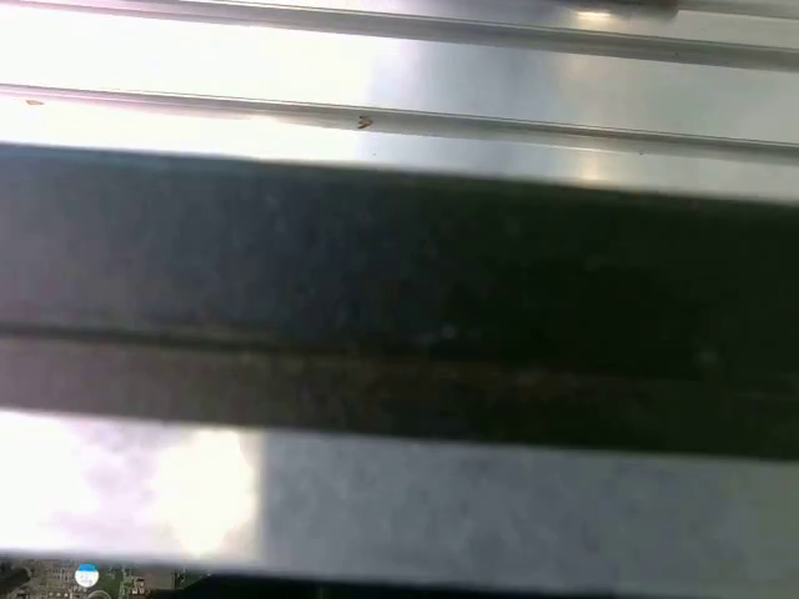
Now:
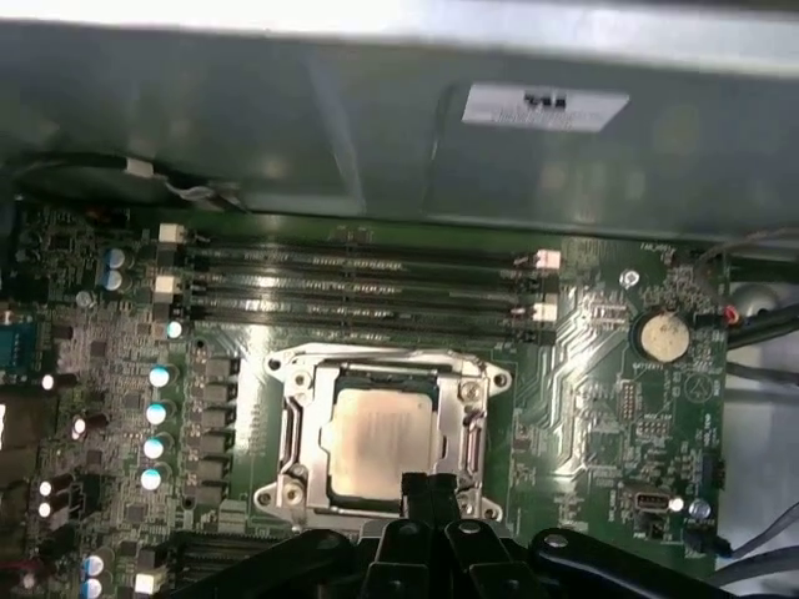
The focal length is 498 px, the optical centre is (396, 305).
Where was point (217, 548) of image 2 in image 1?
out of view
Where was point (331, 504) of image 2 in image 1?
out of view
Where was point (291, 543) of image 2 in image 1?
on the gripper
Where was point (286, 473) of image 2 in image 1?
out of view
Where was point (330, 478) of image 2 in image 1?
out of view
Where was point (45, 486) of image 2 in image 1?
out of view
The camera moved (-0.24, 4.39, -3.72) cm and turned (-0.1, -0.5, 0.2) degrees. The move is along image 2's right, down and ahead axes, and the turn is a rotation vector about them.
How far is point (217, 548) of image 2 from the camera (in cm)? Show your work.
Same point in image 1: out of view, so can't triangulate
Depth ≈ 20.0 cm
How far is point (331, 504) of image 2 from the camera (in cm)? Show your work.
Same point in image 1: out of view, so can't triangulate
Depth ≈ 20.0 cm
